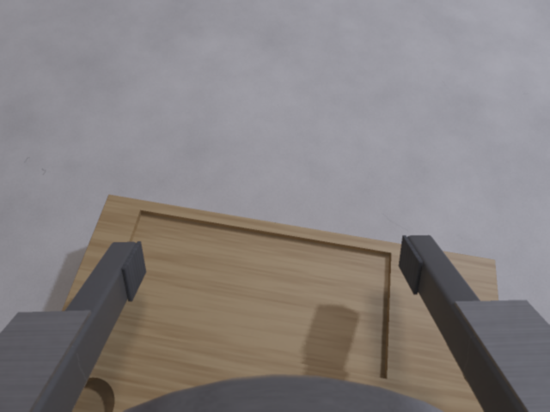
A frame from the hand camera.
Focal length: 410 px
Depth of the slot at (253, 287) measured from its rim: 0.003 meters
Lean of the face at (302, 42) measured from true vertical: 90°
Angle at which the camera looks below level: 63°
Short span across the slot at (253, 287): 0.053 meters
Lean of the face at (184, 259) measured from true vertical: 90°
